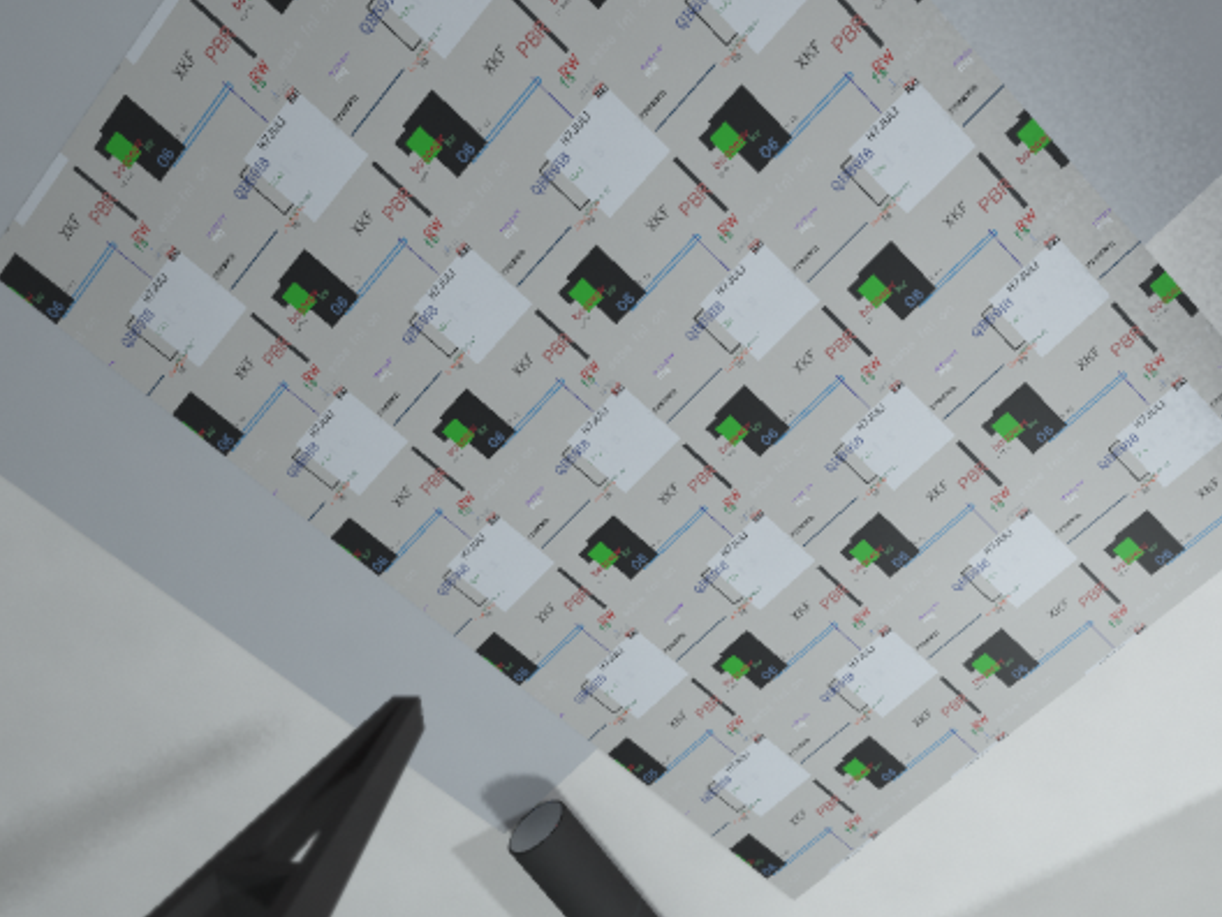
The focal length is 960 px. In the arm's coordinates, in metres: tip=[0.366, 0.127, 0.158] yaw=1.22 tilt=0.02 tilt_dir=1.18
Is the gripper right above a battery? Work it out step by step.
Battery: pixel (598, 901)
Where the gripper would land: (785, 386)
Offset right in the picture: about -0.055 m
Offset up in the picture: about -0.158 m
Picture right, in the arm's axes = (cos(yaw), sin(yaw)) = (cos(1.22), sin(1.22)) = (0.344, 0.939)
Picture up, in the arm's axes = (-sin(yaw), cos(yaw)) = (-0.939, 0.344)
Move = offset right * picture right + offset up * picture up = -0.055 * (0.344, 0.939) + (-0.158) * (-0.939, 0.344) = (0.129, -0.106) m
Target = tip + move = (0.366, 0.127) + (0.129, -0.106) = (0.495, 0.021) m
Distance to move = sqrt(0.129^2 + (-0.106)^2) = 0.167 m
Lined up (within 0.02 m)? 0.167 >= 0.02, so no
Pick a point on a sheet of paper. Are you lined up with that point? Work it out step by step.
Sheet of paper: pixel (665, 334)
Where the gripper would land: (785, 386)
Offset right in the picture: about -0.031 m
Offset up in the picture: about 0.014 m
Picture right, in the arm's axes = (cos(yaw), sin(yaw)) = (cos(1.22), sin(1.22)) = (0.344, 0.939)
Picture up, in the arm's axes = (-sin(yaw), cos(yaw)) = (-0.939, 0.344)
Move = offset right * picture right + offset up * picture up = -0.031 * (0.344, 0.939) + 0.014 * (-0.939, 0.344) = (-0.024, -0.024) m
Target = tip + move = (0.366, 0.127) + (-0.024, -0.024) = (0.342, 0.103) m
Distance to move = sqrt((-0.024)^2 + (-0.024)^2) = 0.034 m
Lined up (within 0.02 m)? 0.034 >= 0.02, so no
